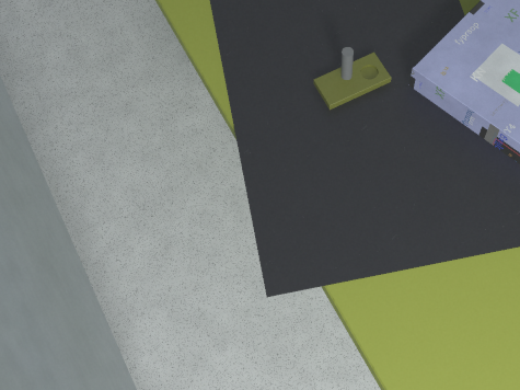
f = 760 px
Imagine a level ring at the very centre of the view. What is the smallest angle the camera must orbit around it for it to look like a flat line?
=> 65 deg.
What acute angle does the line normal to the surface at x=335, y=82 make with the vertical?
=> 1 deg.
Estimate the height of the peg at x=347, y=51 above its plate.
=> 0.054 m.
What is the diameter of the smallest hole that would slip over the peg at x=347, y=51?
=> 0.015 m.
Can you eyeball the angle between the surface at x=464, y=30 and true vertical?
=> 90 deg.
